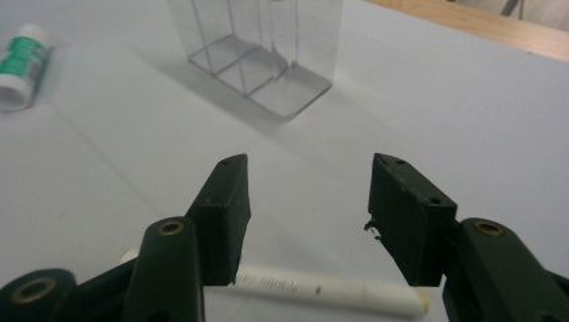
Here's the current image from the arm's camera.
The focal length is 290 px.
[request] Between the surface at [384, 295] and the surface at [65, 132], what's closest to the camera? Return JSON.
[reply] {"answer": "surface at [384, 295]"}
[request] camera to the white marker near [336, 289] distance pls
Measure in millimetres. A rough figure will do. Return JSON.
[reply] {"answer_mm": 130}
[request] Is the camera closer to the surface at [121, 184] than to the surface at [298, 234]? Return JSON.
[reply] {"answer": false}
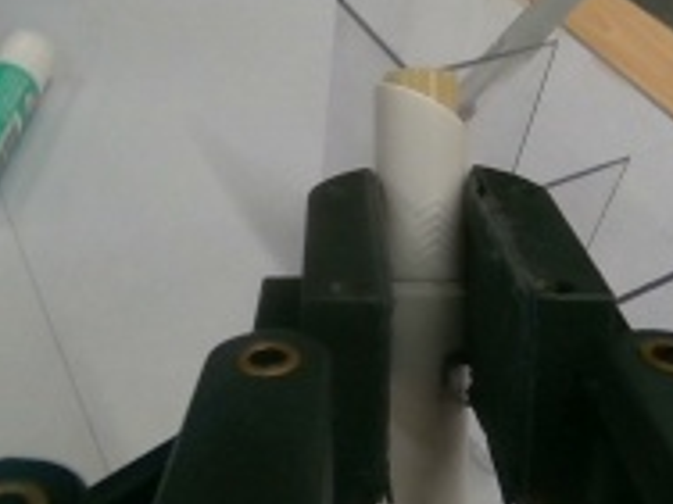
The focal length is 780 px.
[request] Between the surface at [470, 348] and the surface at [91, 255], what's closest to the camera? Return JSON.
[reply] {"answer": "surface at [470, 348]"}
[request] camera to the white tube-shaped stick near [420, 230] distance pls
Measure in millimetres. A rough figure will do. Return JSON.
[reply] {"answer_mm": 90}
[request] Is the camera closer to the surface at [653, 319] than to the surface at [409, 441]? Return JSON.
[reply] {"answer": false}
